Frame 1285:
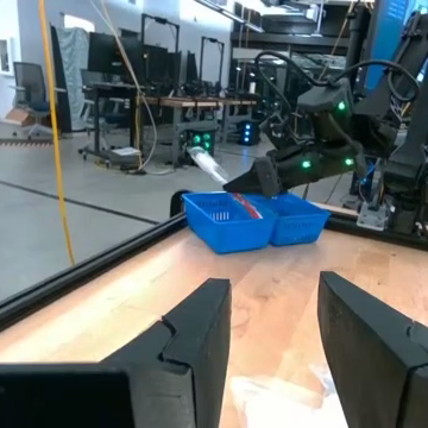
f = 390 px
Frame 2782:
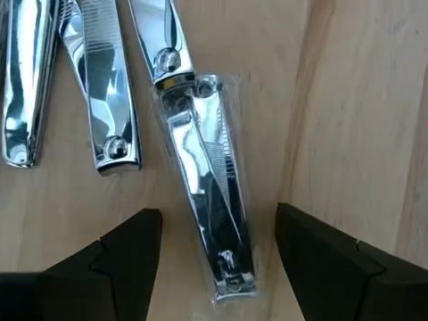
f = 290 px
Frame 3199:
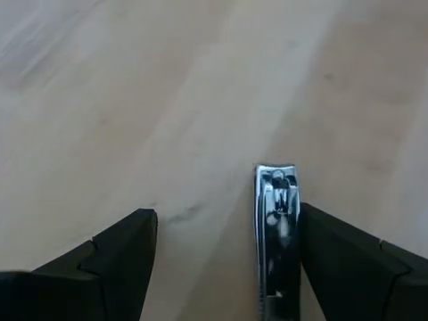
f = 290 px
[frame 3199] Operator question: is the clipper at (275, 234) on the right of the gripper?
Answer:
Yes.
